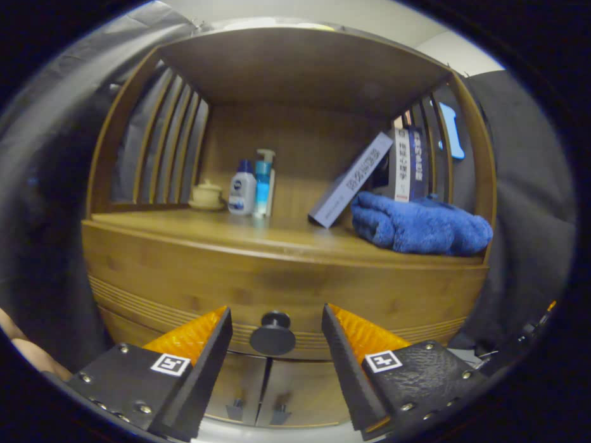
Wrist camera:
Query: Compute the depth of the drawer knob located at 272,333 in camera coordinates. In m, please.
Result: Looks like 0.136 meters.
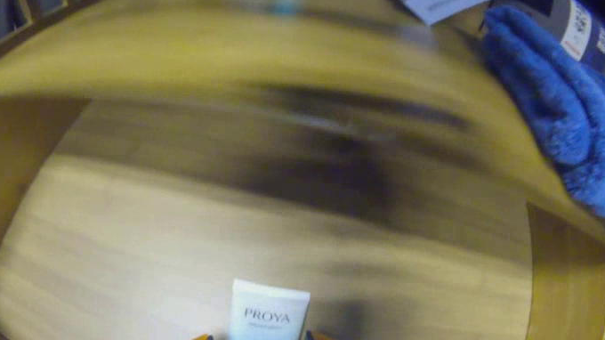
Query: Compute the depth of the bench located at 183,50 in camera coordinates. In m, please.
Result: Looks like 0.124 meters.
